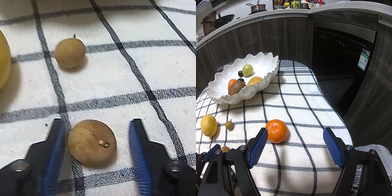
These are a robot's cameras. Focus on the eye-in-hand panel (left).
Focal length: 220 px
Input: Can you tell me whether the cloth-covered table at 171,26 or the small brown longan at 91,143 is closer to the camera? Return JSON.
Output: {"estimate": "small brown longan"}
Input: Estimate the small brown longan at 91,143's real width, not how big it looks in the image. (in m) Return JSON.
Output: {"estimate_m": 0.026}
